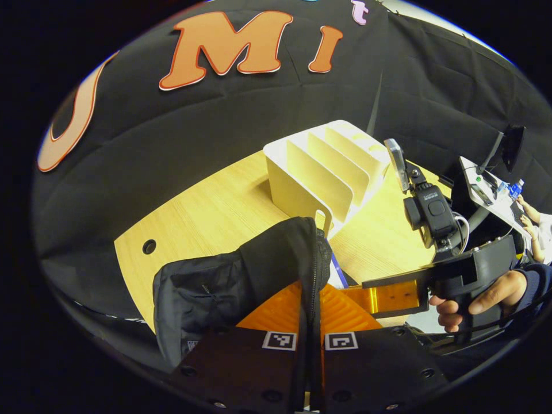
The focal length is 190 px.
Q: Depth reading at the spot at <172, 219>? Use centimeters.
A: 52.8 cm
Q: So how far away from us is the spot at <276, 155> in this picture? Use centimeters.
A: 47.1 cm
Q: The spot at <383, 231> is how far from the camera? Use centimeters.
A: 45.7 cm
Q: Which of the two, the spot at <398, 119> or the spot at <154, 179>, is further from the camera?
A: The spot at <398, 119>
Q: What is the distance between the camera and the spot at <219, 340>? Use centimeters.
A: 5.6 cm
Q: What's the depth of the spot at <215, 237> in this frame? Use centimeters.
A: 47.6 cm
